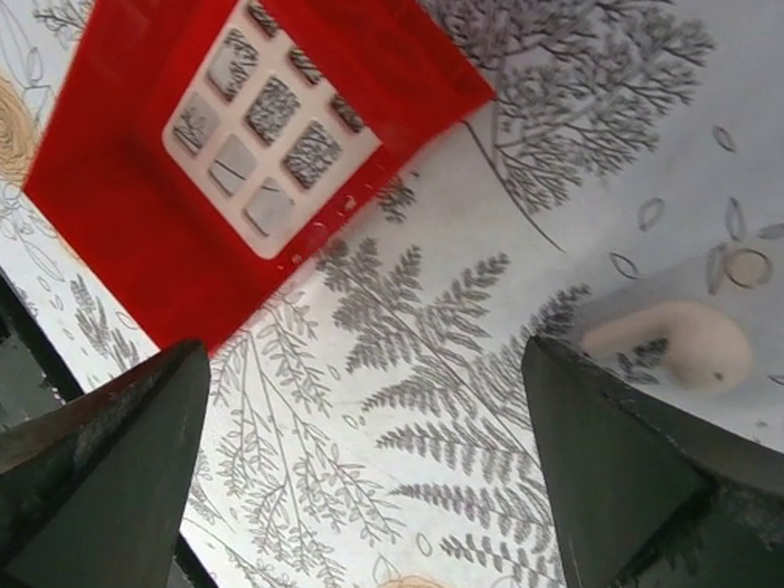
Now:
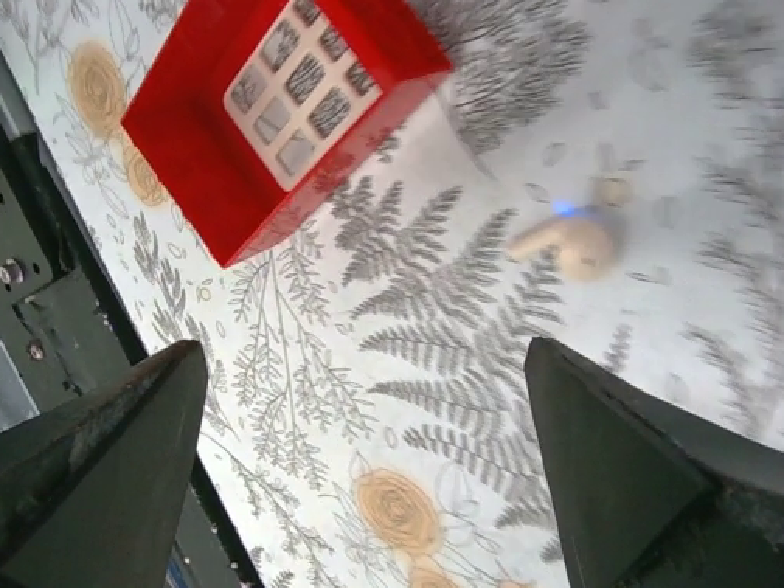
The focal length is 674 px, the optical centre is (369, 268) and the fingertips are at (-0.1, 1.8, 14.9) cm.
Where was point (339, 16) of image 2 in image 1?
[308, 29]
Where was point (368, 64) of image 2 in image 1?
[356, 96]
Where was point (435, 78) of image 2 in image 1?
[464, 108]
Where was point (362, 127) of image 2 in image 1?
[358, 179]
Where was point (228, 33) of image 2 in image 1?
[159, 49]
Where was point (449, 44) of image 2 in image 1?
[485, 57]
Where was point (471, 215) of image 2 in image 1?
[525, 293]
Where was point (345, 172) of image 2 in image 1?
[340, 234]
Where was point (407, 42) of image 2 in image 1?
[417, 59]
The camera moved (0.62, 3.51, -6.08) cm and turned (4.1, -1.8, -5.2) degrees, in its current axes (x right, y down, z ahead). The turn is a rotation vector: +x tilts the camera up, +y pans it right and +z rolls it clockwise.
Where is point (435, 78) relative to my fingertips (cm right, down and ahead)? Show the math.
Same point in image 1: (464, 108)
Lens distortion: small
Corrected for the turn = (464, 108) rotated by (-4.1, 1.8, 5.2) degrees = (496, 168)
Disparity in y = 168 - 78 = 90 px
Pixels from centre = 168 - 268 = -100 px
Depth = (focal length * move down - pixels from centre * move ahead) / disparity = (674 * 3.51 - (-100) * (-6.08)) / 90 = (2365.74 - 608) / 90 = 1757.74 / 90 = 19.5 cm
Right of the camera = (x - centre x) * depth / focal length = (435 - 369) * 19.5 / 674 = 1.9 cm
Down from the camera = (y - centre y) * depth / focal length = (78 - 268) * 19.5 / 674 = -5.5 cm
From the fingertips = (right, down, depth) - fingertips = (1.9, -5.5, 19.5) - (-0.1, 1.8, 14.9) = (2.0, -7.3, 4.6) cm
If I closed now, would that point be between the fingertips? no
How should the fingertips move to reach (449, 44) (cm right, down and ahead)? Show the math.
Same point in image 1: (485, 57)
Lens distortion: small
Corrected for the turn = (485, 57) rotated by (-4.1, 1.8, 5.2) degrees = (521, 120)
Disparity in y = 120 - 44 = 76 px
Pixels from centre = 120 - 268 = -148 px
Depth = (focal length * move down - pixels from centre * move ahead) / disparity = (674 * 3.51 - (-148) * (-6.08)) / 76 = (2365.74 - 899.84) / 76 = 1465.9 / 76 = 19.3 cm
Right of the camera = (x - centre x) * depth / focal length = (449 - 369) * 19.3 / 674 = 2.3 cm
Down from the camera = (y - centre y) * depth / focal length = (44 - 268) * 19.3 / 674 = -6.4 cm
From the fingertips = (right, down, depth) - fingertips = (2.3, -6.4, 19.3) - (-0.1, 1.8, 14.9) = (2.4, -8.2, 4.4) cm
If I closed now, would that point be between the fingertips? no
